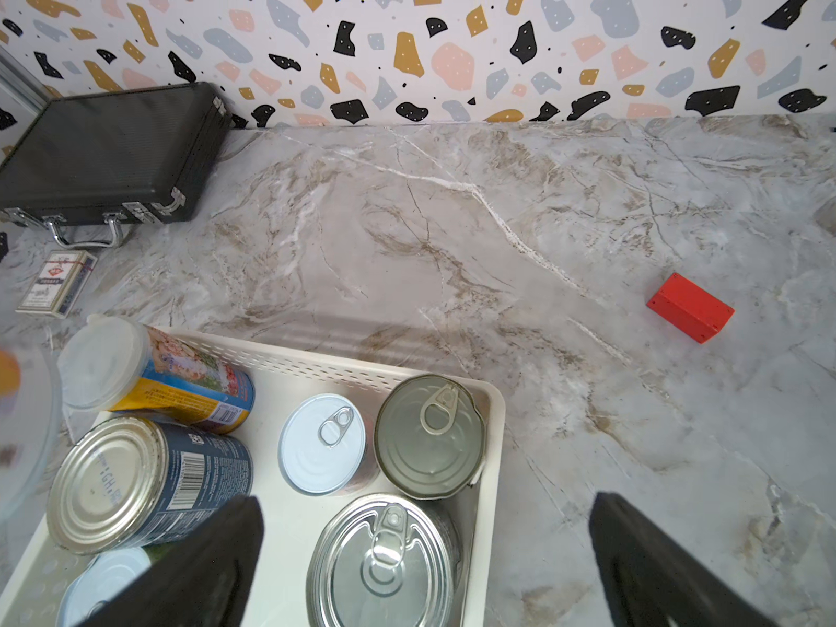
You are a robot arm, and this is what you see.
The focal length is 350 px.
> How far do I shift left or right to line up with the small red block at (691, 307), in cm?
Right 24 centimeters
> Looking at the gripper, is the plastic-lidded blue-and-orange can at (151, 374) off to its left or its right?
Left
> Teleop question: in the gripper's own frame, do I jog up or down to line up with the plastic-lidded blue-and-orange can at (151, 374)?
Down
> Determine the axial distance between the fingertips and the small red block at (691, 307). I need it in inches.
9 inches
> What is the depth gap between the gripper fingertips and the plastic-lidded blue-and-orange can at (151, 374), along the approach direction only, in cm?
15 centimeters
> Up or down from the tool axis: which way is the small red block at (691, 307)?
Down
